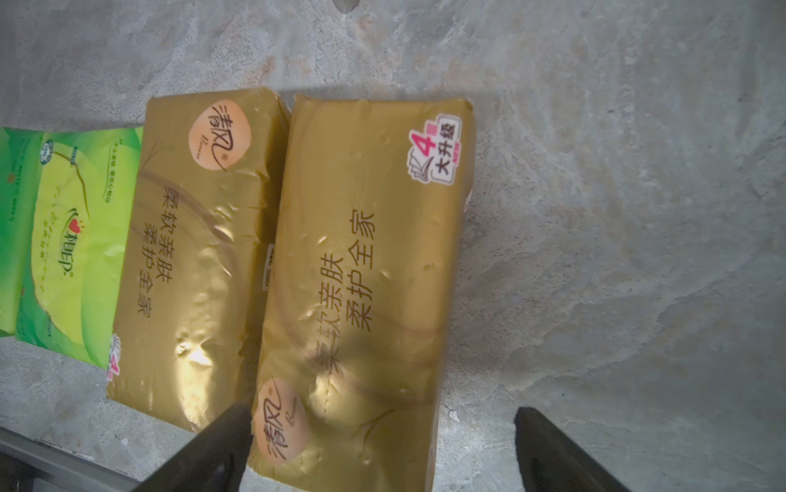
Q: lateral offset of the end gold pack located at x=362, y=263 from the end effector's fingertips. Reply in plain English.
Answer: Something like 0.8 cm to the left.
How far ahead, along the approach direction, is the end gold pack located at x=362, y=263 from the gripper fingers? Reply in plain English.
Answer: 3.2 cm more.
Where does the end gold pack located at x=362, y=263 lie vertically with respect to the gripper's line of approach, according to the wrist camera? Reply in plain English.
Answer: Around 3.9 cm up, I think.
